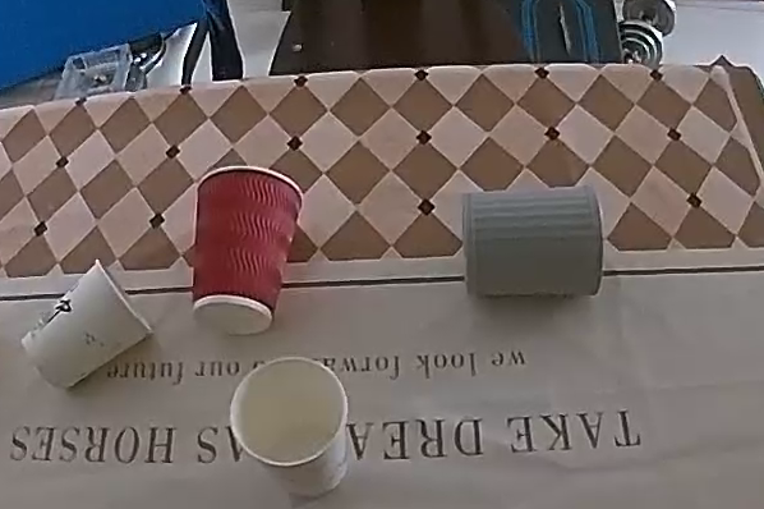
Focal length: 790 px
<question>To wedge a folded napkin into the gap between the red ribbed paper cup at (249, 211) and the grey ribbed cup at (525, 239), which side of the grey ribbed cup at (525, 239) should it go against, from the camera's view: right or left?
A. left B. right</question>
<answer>A. left</answer>
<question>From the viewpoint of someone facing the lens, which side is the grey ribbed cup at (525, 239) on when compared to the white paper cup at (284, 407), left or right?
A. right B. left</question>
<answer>B. left</answer>
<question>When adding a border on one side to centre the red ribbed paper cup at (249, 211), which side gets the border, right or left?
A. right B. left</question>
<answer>B. left</answer>
